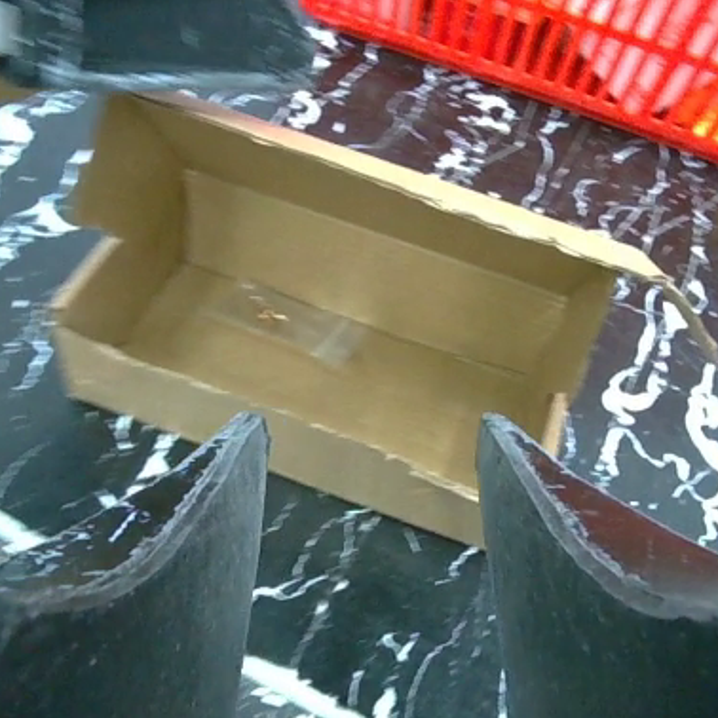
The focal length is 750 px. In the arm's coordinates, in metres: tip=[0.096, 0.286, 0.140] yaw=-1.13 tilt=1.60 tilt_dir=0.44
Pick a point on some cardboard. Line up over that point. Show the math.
Cardboard: at (304, 282)
Spot straight below the gripper: (328, 664)
Gap right in the image ≈ -0.018 m
Gap up in the image ≈ 0.160 m
Image right, in the arm's axes = (cos(yaw), sin(yaw)) = (cos(-1.13), sin(-1.13)) = (0.427, -0.904)
Image up, in the arm's axes = (-sin(yaw), cos(yaw)) = (0.904, 0.427)
Move = gap right × image right + gap up × image up = -0.018 × (0.427, -0.904) + 0.160 × (0.904, 0.427) = (0.137, 0.085) m
New position = tip + move = (0.096, 0.286) + (0.137, 0.085) = (0.233, 0.371) m
Length of the move = √(0.137² + 0.085²) = 0.161 m
Already lined up (within 0.02 m)? 0.161 ≥ 0.02, so no
